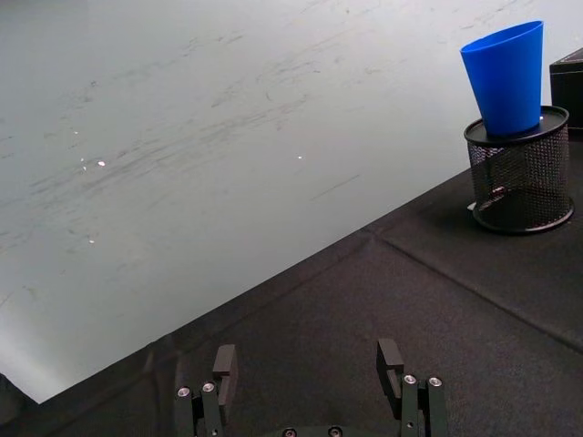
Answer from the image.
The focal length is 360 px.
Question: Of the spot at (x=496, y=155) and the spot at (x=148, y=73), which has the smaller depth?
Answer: spot at (x=496, y=155)

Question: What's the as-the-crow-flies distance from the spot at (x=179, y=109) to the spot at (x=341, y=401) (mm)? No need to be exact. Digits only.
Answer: 521

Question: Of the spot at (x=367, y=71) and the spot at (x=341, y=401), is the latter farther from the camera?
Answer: No

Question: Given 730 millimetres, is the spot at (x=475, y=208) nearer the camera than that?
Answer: Yes

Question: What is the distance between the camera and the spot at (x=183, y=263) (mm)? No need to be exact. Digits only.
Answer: 694

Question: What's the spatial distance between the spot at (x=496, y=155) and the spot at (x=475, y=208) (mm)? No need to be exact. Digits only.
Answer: 81

